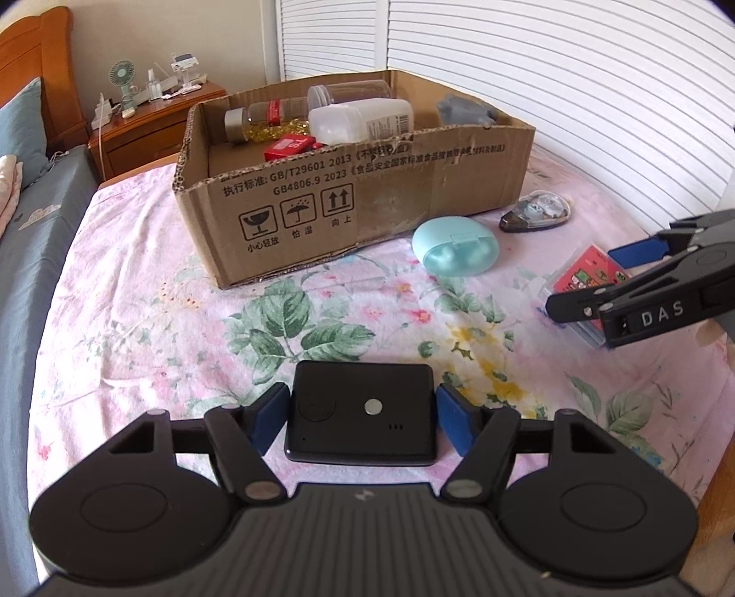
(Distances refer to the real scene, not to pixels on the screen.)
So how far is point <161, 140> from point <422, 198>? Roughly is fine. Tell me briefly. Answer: About 1.02 m apart.
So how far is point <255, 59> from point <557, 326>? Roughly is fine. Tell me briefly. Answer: About 1.54 m apart.
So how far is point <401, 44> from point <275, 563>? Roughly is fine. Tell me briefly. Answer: About 0.85 m apart.
